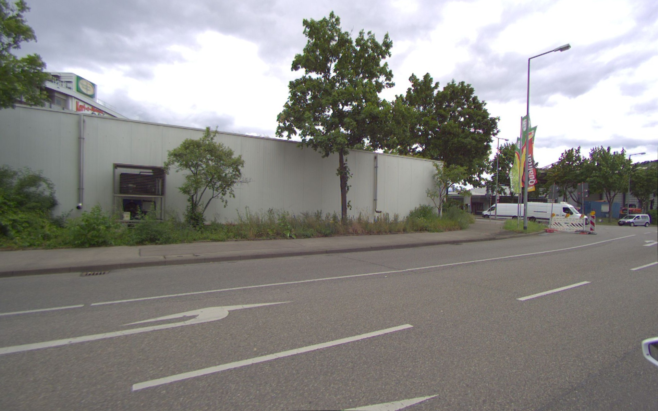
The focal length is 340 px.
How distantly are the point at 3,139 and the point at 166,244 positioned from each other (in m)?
7.17

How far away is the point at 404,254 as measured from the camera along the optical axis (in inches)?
443

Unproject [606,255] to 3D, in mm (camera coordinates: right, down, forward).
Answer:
(9425, 1562, 11571)

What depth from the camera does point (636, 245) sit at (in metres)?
15.1

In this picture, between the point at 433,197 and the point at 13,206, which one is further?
the point at 433,197

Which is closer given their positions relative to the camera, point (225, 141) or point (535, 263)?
point (535, 263)

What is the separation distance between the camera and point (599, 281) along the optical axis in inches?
289

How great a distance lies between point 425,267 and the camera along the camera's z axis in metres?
8.94

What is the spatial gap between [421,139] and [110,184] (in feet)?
65.1

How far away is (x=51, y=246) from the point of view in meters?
9.71

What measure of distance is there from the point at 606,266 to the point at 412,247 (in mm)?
5742

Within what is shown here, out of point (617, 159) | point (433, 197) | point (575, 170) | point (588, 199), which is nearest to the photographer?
point (433, 197)

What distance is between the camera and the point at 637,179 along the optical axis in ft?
189

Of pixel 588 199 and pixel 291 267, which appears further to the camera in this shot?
pixel 588 199

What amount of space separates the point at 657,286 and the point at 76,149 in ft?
59.2

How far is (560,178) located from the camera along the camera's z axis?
2370 inches

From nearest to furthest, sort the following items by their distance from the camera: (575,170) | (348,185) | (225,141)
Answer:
(225,141) < (348,185) < (575,170)

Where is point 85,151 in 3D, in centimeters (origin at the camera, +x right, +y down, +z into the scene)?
(-959, -211, 1315)

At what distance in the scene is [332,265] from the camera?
8.82m

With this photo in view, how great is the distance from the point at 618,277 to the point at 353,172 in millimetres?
13833

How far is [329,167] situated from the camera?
1917cm

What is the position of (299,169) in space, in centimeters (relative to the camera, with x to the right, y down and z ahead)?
(-174, -200, 1814)

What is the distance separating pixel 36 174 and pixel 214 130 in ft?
19.2
